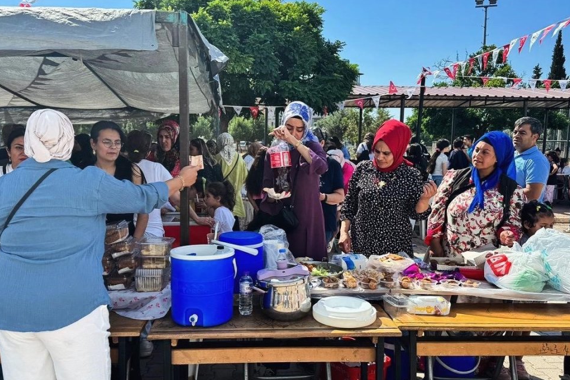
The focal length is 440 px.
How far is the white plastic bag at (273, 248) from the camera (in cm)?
285.7
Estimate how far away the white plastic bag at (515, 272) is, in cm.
255.1
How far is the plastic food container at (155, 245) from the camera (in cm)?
255.5
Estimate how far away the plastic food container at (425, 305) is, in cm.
244.9
